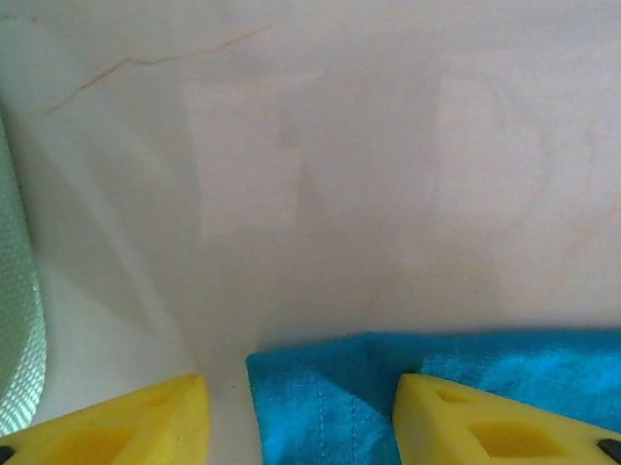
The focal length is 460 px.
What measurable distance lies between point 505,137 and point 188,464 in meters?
0.079

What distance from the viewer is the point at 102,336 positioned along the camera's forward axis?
9.5cm

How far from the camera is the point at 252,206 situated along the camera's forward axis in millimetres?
86

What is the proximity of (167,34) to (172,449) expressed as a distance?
70 millimetres

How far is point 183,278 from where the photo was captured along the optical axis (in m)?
0.091

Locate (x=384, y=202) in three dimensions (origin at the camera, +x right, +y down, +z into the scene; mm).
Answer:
(14, -6, 84)

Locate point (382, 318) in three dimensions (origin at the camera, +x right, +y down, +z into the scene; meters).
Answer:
(0.014, 0.017, 0.089)

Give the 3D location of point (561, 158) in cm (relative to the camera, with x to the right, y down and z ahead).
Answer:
(4.3, -1.3, 8.0)

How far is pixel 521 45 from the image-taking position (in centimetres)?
7.6

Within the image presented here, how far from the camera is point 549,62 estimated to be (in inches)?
3.00

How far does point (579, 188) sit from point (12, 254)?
0.337ft

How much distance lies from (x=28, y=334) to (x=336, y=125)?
0.072m

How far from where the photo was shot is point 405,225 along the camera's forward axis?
8.5 centimetres

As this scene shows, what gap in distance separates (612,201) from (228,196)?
0.069m

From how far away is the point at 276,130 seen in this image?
8.2cm

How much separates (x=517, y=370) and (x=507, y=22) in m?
0.063

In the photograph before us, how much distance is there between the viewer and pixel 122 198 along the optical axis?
0.088m

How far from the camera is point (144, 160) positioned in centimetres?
8.6
